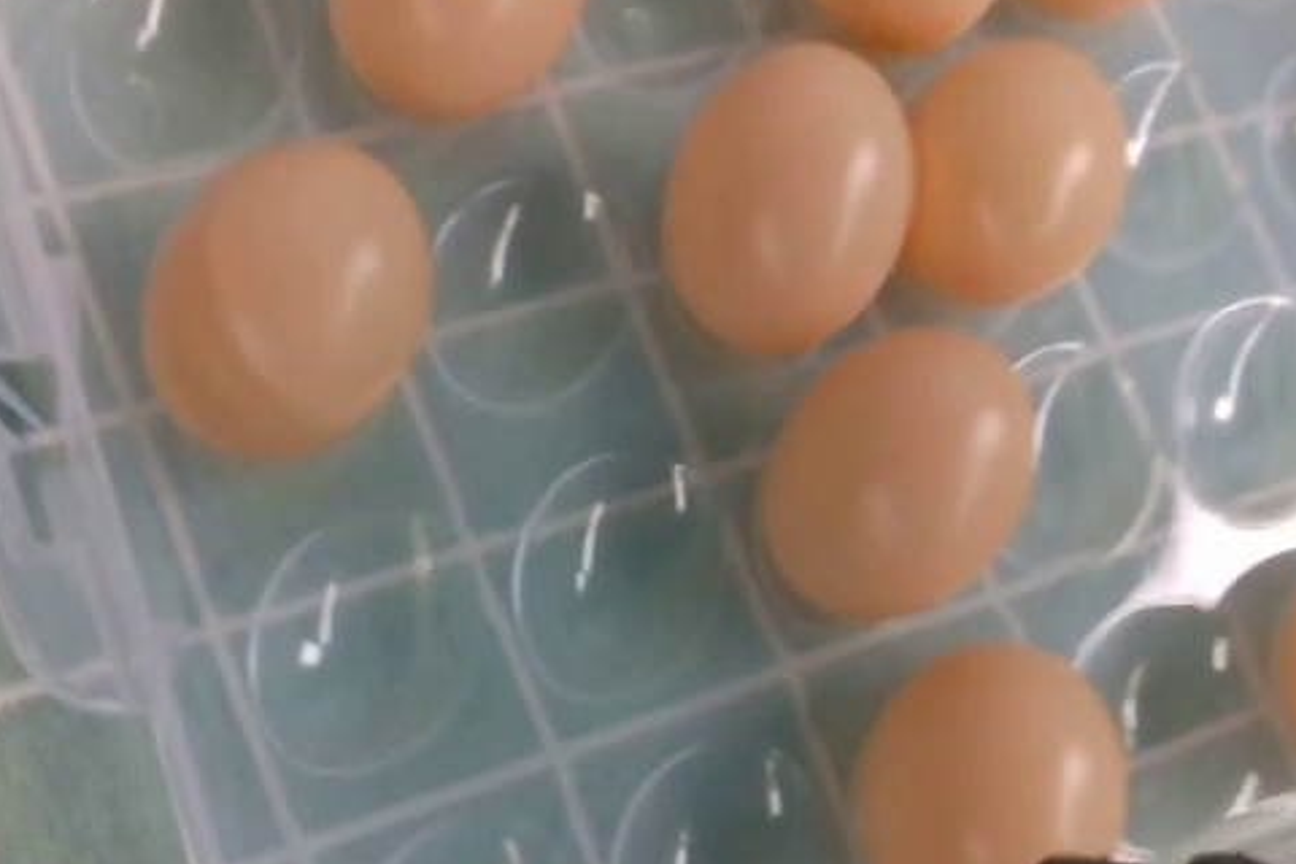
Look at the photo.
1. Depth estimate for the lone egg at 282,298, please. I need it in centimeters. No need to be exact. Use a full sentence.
The z-distance from the camera to the lone egg at 282,298 is 26 centimeters.
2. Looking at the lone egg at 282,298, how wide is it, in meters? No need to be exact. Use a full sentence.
The estimated width of the lone egg at 282,298 is 0.04 meters.
